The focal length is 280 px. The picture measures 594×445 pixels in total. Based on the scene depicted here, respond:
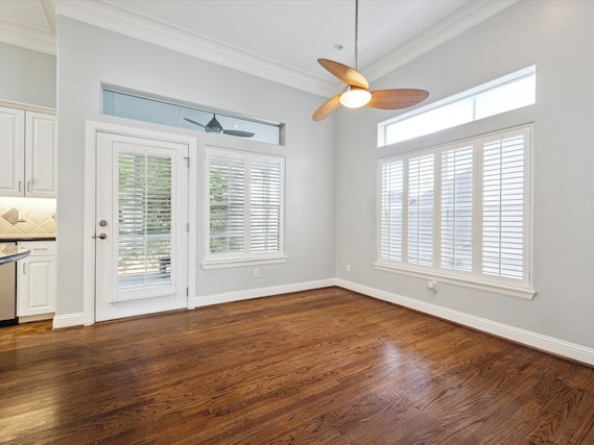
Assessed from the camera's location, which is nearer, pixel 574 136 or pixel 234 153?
pixel 574 136

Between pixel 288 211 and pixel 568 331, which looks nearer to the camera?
pixel 568 331

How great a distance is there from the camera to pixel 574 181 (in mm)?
2435

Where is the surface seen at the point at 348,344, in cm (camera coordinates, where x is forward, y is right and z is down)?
(270, 48, 116)

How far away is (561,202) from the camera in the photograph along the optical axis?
8.23 ft

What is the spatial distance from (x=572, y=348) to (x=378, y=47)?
12.7ft

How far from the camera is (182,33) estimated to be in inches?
138

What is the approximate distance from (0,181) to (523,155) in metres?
5.51

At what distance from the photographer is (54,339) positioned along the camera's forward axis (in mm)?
2757

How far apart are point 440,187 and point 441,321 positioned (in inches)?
62.8

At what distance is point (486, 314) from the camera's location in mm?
3012

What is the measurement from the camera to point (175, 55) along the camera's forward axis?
3.62 m

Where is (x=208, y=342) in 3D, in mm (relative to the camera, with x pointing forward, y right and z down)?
(2741, -856, 1155)

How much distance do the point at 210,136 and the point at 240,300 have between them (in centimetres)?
235

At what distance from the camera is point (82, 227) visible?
10.2 ft

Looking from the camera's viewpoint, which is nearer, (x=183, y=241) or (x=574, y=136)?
(x=574, y=136)

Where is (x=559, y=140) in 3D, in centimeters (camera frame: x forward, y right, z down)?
(252, 232, -73)

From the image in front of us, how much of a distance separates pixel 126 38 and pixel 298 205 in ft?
10.0

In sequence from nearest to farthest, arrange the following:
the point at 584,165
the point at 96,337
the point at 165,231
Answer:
the point at 584,165 → the point at 96,337 → the point at 165,231

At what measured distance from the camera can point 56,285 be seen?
9.93 feet

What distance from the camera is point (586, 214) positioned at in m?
2.37

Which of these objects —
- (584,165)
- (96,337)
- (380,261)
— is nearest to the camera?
(584,165)

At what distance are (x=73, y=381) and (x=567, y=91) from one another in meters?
4.58
